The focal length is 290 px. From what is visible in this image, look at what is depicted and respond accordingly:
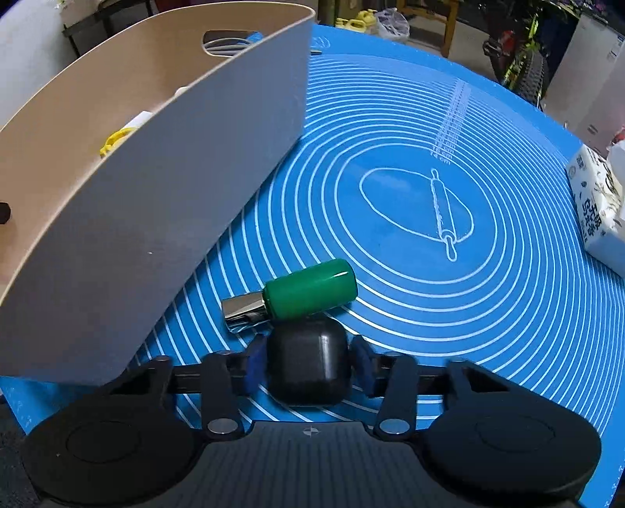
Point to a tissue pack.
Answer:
(598, 207)

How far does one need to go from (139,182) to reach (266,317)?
10.3 cm

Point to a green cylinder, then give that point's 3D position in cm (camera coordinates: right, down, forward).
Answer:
(313, 289), at (0.1, 0.8, 15.9)

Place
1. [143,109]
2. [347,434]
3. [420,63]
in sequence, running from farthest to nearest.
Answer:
[420,63], [143,109], [347,434]

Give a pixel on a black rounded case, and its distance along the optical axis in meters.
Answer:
[309,367], 0.126 meters

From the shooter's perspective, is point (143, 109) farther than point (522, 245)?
Yes

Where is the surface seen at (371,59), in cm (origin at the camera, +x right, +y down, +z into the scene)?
(8.2, -29.6, 31.6)

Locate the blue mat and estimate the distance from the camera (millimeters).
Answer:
(469, 313), 175 millimeters

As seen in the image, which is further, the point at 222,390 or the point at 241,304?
the point at 241,304

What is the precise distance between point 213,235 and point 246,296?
4.4 centimetres

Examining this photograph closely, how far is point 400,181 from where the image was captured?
22.0 centimetres

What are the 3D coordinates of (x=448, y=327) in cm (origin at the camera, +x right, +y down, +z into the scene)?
(8.9, 3.4, 17.2)

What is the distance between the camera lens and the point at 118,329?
0.12m

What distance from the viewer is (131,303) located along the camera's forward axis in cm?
12.5

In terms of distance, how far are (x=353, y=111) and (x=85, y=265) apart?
26.8cm

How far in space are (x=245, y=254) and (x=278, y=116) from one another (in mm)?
95

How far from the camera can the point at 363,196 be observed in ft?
0.70

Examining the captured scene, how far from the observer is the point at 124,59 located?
0.18m

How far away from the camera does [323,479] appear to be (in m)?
0.04

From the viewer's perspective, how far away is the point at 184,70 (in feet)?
0.75

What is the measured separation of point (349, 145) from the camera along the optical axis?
0.24 meters
